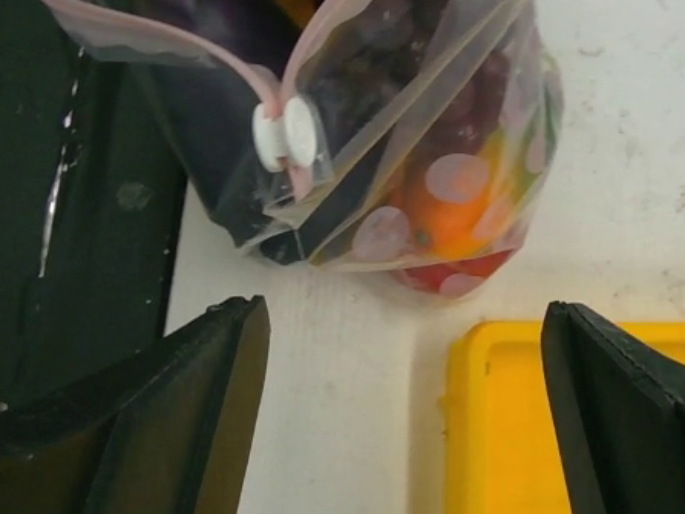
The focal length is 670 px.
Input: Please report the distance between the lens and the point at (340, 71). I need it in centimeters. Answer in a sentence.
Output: The distance from the camera to the point at (340, 71) comes out to 17.0 centimetres.
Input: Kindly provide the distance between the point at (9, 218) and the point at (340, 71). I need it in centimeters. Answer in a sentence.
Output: The point at (9, 218) and the point at (340, 71) sit about 26.0 centimetres from each other.
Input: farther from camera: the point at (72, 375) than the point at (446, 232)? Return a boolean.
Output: True
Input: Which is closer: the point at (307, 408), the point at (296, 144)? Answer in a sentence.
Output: Between the point at (307, 408) and the point at (296, 144), the one closer to the camera is the point at (296, 144).
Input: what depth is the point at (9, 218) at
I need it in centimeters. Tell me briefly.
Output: The depth of the point at (9, 218) is 36.4 centimetres.
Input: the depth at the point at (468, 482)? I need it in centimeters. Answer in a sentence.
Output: The range from the camera to the point at (468, 482) is 36.1 centimetres.
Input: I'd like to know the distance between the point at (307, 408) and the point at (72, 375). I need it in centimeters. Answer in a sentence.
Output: The point at (307, 408) and the point at (72, 375) are 12.8 centimetres apart.
